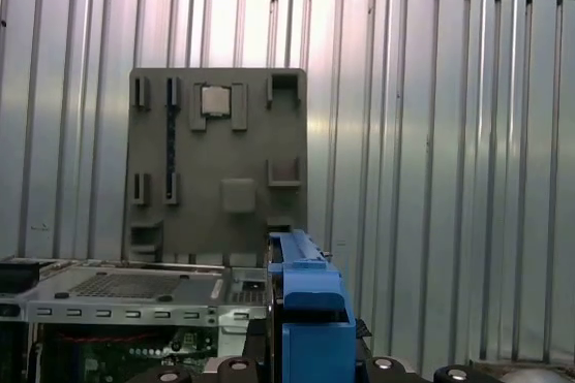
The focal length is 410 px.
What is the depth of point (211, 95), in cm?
47.3
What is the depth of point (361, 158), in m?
0.498
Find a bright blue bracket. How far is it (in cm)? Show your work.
Position in the image: (316, 350)
Edge pixels: (283, 328), (354, 321)
Apparent size = √((354 − 283)² + (328 − 321)²) = 71 px
True size ≈ 2.1 cm
Distance from the camera = focal length × true size ÷ apparent size = 410 × 2.1 ÷ 71 = 12.1 cm
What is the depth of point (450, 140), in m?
0.502
